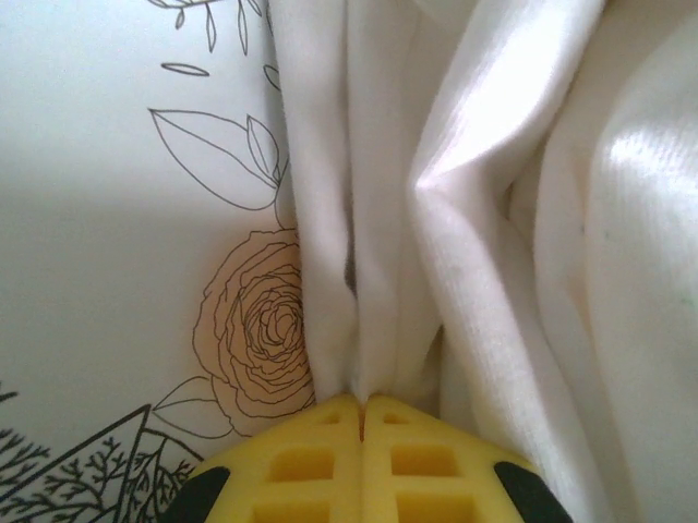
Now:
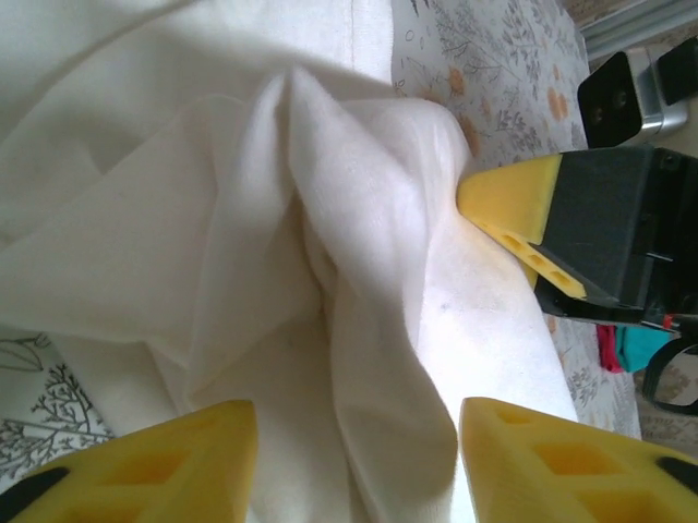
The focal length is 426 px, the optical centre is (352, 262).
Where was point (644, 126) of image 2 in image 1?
out of view
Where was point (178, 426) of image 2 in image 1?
on the gripper
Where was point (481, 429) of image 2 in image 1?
on the gripper
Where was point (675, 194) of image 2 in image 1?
out of view
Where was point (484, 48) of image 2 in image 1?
out of view
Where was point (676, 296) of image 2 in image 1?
out of view
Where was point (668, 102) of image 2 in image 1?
out of view
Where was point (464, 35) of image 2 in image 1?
out of view
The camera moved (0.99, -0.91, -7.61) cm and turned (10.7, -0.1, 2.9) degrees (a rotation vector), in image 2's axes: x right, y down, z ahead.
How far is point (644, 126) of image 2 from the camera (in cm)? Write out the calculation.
In image 1: out of view, so can't triangulate
Depth by eye ≈ 18.6 cm
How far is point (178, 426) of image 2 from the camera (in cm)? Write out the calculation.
In image 1: it moves with the camera, so can't triangulate
Depth by eye ≈ 7.8 cm
